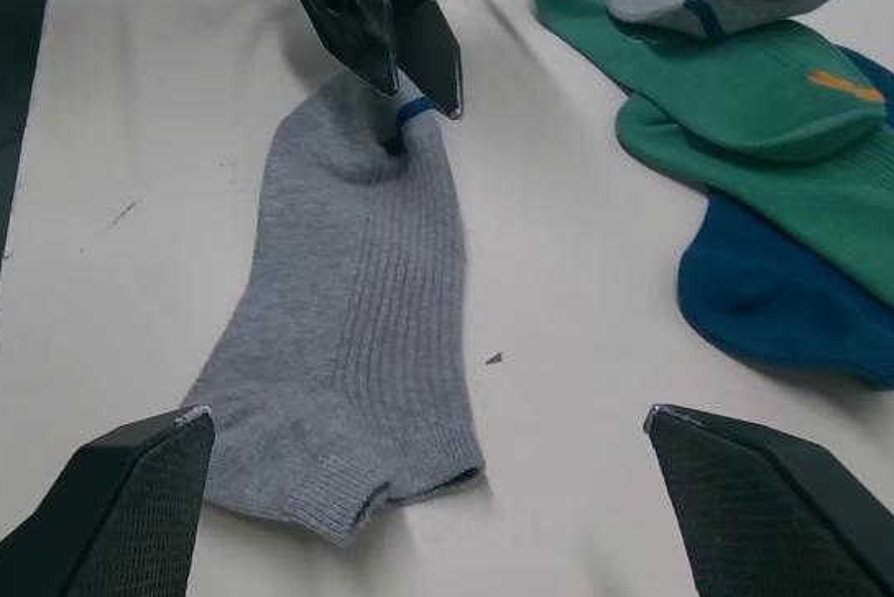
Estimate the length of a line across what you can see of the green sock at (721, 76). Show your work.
Actual span ~ 15.8 cm
Edges: (559, 35), (884, 117)
Span in pixels = sqrt((884 - 559)**2 + (117 - 35)**2) = 335 px
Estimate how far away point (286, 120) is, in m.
0.277
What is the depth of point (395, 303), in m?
0.217
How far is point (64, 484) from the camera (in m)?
0.069
